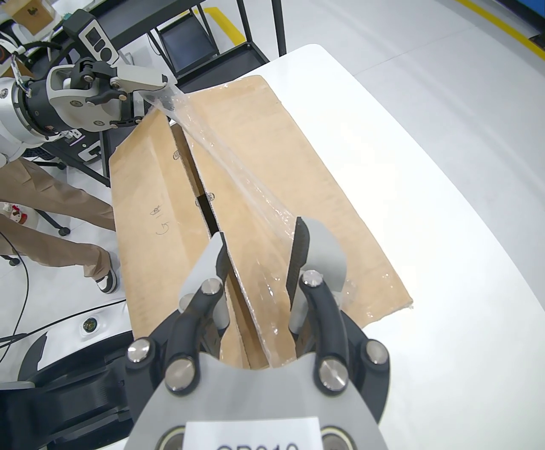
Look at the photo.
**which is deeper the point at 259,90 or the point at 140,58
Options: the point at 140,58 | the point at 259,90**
the point at 140,58

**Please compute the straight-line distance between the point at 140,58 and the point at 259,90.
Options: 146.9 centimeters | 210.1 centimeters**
210.1 centimeters

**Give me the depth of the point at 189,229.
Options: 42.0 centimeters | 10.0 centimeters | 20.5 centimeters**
20.5 centimeters

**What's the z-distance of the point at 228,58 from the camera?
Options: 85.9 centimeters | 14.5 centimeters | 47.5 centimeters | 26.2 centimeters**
85.9 centimeters

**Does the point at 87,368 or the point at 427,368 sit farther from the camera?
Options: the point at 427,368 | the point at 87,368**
the point at 87,368

